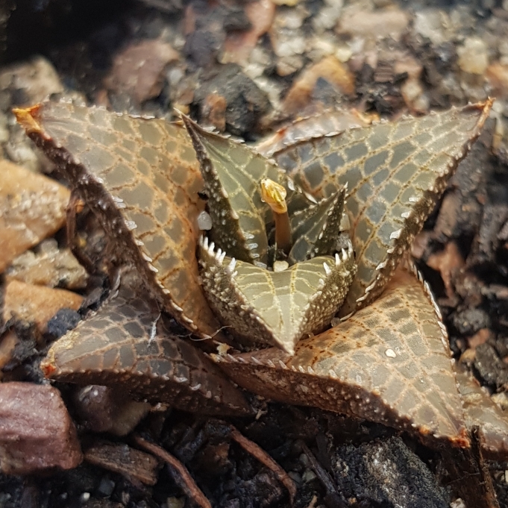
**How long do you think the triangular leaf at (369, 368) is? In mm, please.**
22

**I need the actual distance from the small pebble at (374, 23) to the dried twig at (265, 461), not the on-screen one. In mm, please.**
59

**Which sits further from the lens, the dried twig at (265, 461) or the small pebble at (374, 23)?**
small pebble

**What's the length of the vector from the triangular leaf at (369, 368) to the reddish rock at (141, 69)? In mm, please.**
56

